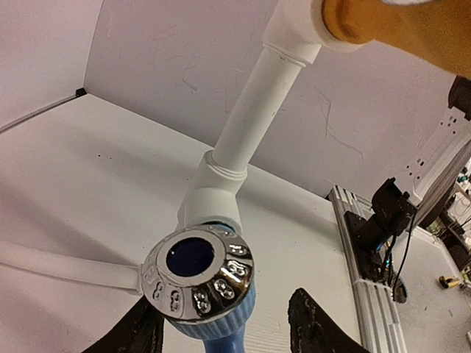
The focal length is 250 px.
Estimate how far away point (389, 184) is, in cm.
41.5
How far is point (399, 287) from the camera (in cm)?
40.1
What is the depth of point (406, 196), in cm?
37.5
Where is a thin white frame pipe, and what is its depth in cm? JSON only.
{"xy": [275, 71], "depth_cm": 13.0}
